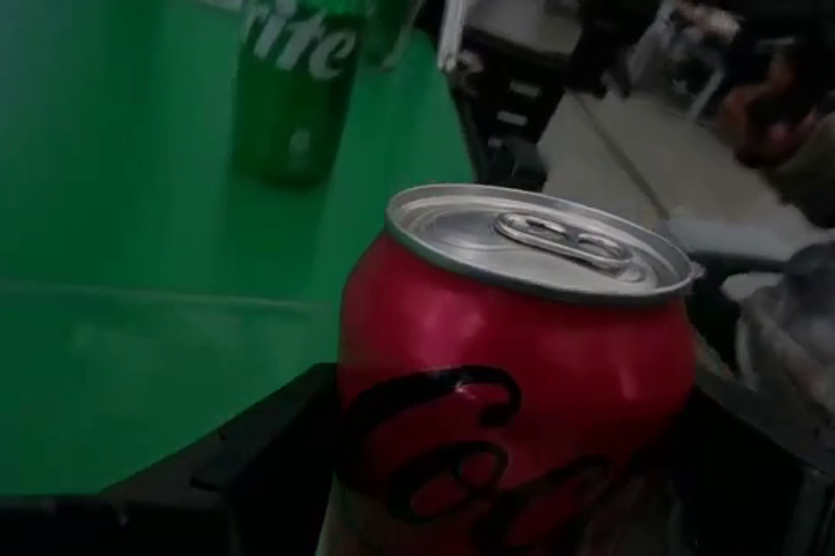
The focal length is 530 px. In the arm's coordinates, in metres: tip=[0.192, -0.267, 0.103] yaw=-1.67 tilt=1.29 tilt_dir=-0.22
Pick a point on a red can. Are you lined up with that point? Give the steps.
Red can: pixel (518, 389)
Going straight down, the gripper lands at: (488, 388)
Gap right in the picture ~ -0.009 m, after correcting for the viewing angle (in raw pixels, the point is right of the landing spot)
Gap up in the picture ~ -0.023 m
Picture right, in the arm's axes = (cos(yaw), sin(yaw)) = (cos(-1.67), sin(-1.67)) = (-0.099, -0.995)
Picture up, in the arm's axes = (-sin(yaw), cos(yaw)) = (0.995, -0.099)
Move = gap right * picture right + gap up * picture up = -0.009 * (-0.099, -0.995) + (-0.023) * (0.995, -0.099) = (-0.022, 0.011) m
Goal = tip + move = (0.192, -0.267) + (-0.022, 0.011) = (0.170, -0.256) m
Length of the move = sqrt((-0.022)**2 + 0.011**2) = 0.025 m
Lined up (within 0.02 m)? 0.025 >= 0.02, so no
